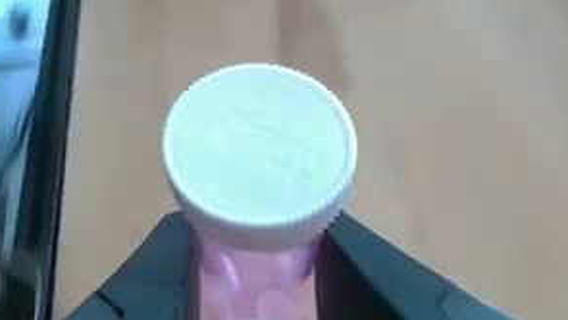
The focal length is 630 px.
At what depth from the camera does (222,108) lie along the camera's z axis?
0.09 meters

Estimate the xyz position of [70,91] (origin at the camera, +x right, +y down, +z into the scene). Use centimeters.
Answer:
(-10.8, -3.4, 30.1)

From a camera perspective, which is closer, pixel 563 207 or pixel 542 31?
pixel 563 207

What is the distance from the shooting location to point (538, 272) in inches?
7.49

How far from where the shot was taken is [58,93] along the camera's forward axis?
0.30 metres

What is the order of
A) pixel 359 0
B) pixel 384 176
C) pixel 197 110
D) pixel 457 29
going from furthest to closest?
1. pixel 359 0
2. pixel 457 29
3. pixel 384 176
4. pixel 197 110

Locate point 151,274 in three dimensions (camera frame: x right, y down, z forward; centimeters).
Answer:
(-1.7, 1.4, 7.8)

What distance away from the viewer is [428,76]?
244 millimetres

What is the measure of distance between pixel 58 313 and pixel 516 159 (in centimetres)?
16.9

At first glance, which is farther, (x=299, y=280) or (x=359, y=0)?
(x=359, y=0)

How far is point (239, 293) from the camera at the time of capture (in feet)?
0.34

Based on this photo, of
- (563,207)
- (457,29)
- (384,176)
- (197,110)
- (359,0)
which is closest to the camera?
(197,110)

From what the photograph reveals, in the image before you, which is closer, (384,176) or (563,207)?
(563,207)

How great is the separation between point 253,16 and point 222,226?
0.23 metres

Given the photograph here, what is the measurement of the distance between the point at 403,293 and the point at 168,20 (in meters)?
0.26

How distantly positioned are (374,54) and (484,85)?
4.5 centimetres

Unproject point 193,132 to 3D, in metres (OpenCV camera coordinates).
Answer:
(-0.013, -0.004, 0.084)

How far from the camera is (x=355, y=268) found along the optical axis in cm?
8.5

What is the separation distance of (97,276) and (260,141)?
6.57 inches

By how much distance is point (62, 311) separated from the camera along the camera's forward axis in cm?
22.5

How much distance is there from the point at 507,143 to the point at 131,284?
171 millimetres

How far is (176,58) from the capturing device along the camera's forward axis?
0.29 meters

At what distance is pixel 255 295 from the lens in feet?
0.34
